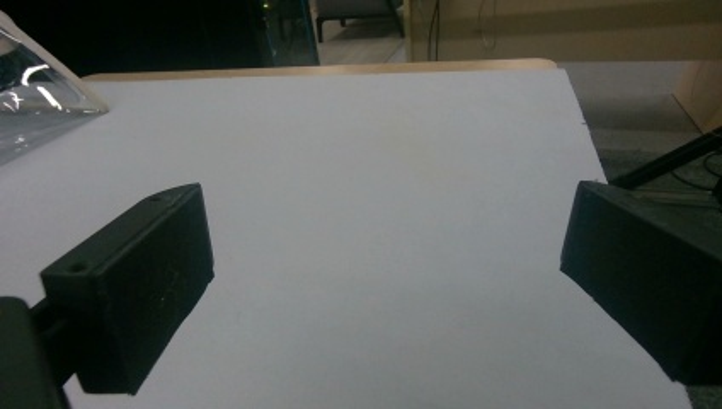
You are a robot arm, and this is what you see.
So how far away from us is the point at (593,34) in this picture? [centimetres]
The distance between the lens and the point at (593,34) is 123.4 centimetres.
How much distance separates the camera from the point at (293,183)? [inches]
The depth of the point at (293,183) is 10.7 inches.
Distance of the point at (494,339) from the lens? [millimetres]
Measured from the camera, the point at (494,339) is 155 millimetres away.
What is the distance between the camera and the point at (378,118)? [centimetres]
The point at (378,118) appears at a camera distance of 33.8 centimetres.
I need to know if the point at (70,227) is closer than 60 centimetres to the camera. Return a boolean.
True
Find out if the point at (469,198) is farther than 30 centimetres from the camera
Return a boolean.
False
